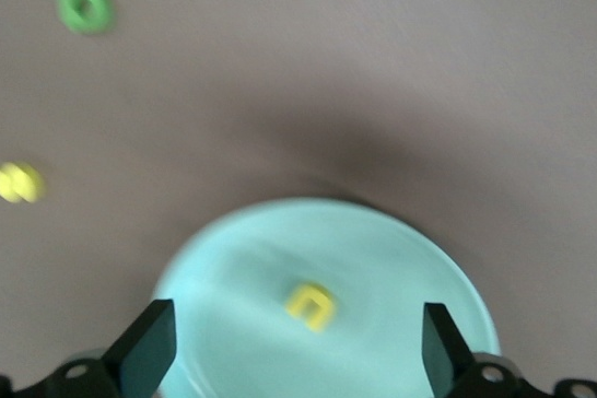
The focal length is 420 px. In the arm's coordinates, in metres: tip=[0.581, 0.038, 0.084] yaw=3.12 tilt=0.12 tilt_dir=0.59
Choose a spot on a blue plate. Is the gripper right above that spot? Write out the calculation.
Blue plate: pixel (300, 294)
Spot straight below the gripper: (323, 239)
Gap right in the picture ≈ -0.015 m
Gap up in the picture ≈ -0.035 m
Picture right, in the arm's axes = (cos(yaw), sin(yaw)) = (cos(3.12), sin(3.12)) = (-1.000, 0.022)
Picture up, in the arm's axes = (-sin(yaw), cos(yaw)) = (-0.022, -1.000)
Move = gap right × picture right + gap up × picture up = -0.015 × (-1.000, 0.022) + (-0.035) × (-0.022, -1.000) = (0.016, 0.035) m
New position = tip + move = (0.581, 0.038) + (0.016, 0.035) = (0.597, 0.073) m
Distance to move = √(0.016² + 0.035²) = 0.038 m
Lined up (within 0.02 m)? 0.038 ≥ 0.02, so no
